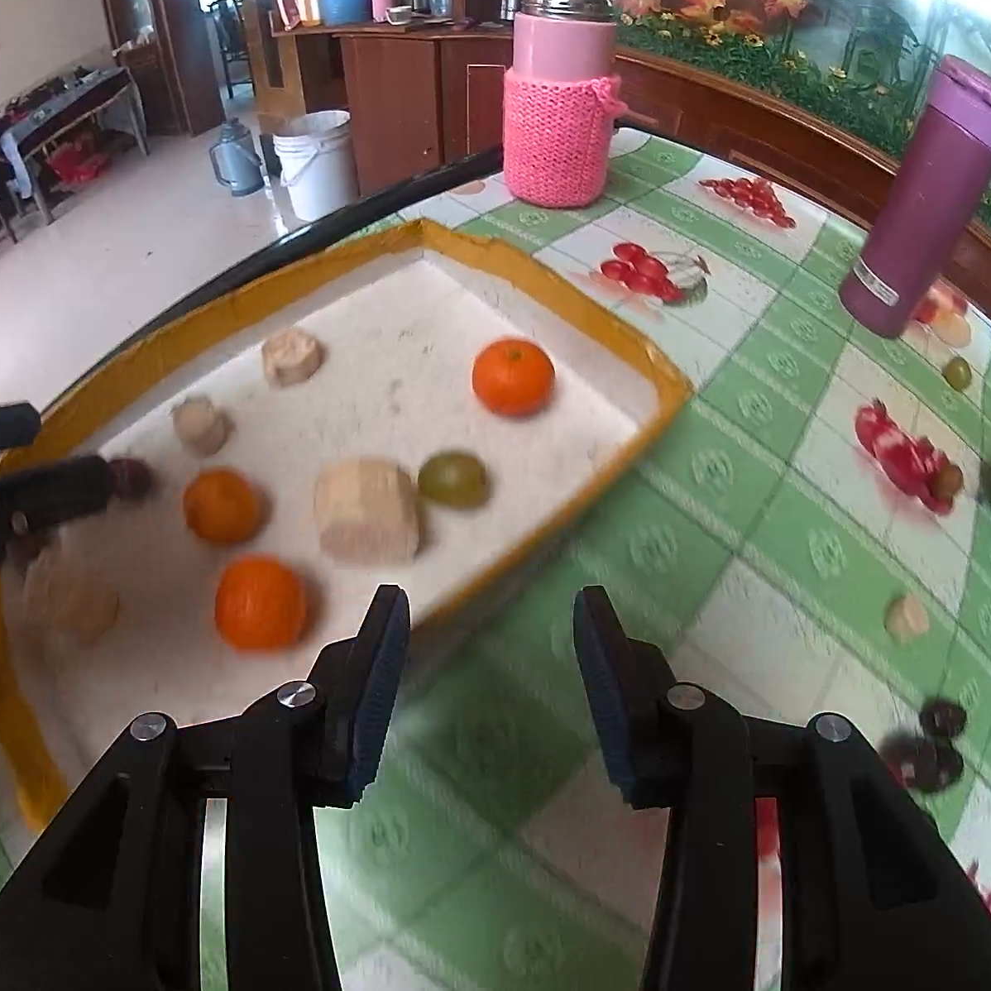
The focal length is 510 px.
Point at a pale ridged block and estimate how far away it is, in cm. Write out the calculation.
Location: (367, 512)
Opposite edges: (313, 513), (421, 510)
Span in pixels = √((421 − 313)² + (513 − 510)²) = 108 px
Real span ≈ 3.8 cm
Distance from the camera = focal length × real span / span in pixels = 510 × 3.8 / 108 = 17.9 cm
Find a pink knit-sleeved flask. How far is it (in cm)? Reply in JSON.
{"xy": [557, 82], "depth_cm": 24.9}
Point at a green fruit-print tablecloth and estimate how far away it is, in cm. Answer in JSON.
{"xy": [739, 495], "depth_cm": 20.6}
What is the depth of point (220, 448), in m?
0.21
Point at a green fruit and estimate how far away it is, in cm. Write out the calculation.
Location: (454, 479)
Opposite edges: (454, 449), (454, 509)
Span in pixels = 509 − 449 = 60 px
Real span ≈ 2.3 cm
Distance from the camera = focal length × real span / span in pixels = 510 × 2.3 / 60 = 19.6 cm
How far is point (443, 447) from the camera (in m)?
0.22
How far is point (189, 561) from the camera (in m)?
0.18
